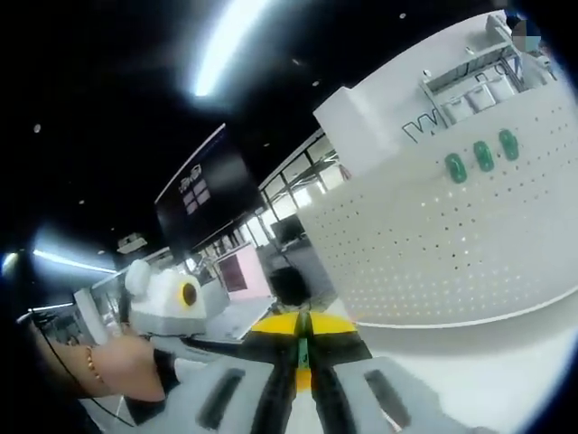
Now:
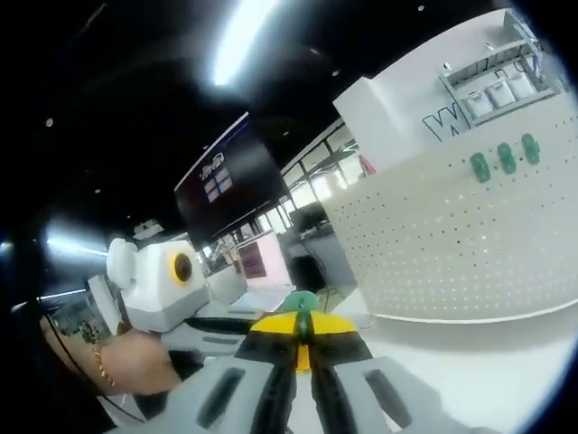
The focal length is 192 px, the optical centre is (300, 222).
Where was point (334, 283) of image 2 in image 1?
[316, 293]
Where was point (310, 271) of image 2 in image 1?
[292, 283]
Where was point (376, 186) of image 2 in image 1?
[350, 193]
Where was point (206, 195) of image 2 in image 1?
[185, 208]
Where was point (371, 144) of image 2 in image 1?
[350, 151]
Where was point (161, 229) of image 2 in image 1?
[144, 242]
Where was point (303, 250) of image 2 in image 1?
[285, 262]
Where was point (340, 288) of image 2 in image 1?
[321, 299]
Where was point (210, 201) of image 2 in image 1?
[189, 213]
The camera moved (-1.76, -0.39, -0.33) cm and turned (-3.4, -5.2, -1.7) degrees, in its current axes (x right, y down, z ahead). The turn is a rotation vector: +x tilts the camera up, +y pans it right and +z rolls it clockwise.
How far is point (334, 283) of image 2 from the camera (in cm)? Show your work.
Same point in image 1: (316, 293)
Lens distortion: small
With the camera's turn undone = (316, 293) rotated by (3.4, 5.2, 1.7) degrees = (331, 282)
Disparity in x = 331 - 334 = -3 px, too small to triangulate
Depth ~ 270.5 cm
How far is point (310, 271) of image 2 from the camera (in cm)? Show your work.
Same point in image 1: (292, 283)
Lens distortion: small
With the camera's turn undone = (292, 283) rotated by (3.4, 5.2, 1.7) degrees = (308, 271)
Disparity in x = 308 - 310 = -2 px, too small to triangulate
Depth ~ 264.1 cm
